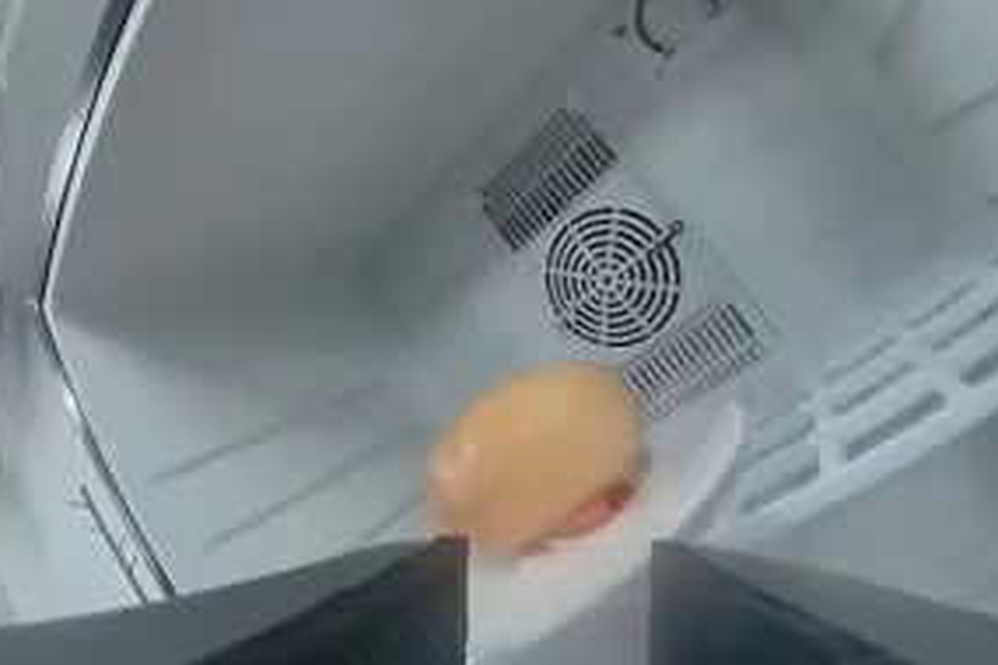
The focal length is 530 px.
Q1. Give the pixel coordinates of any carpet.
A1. carpet not visible

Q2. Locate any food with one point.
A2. (537, 442)

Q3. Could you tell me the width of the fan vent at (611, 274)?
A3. 8.2 cm

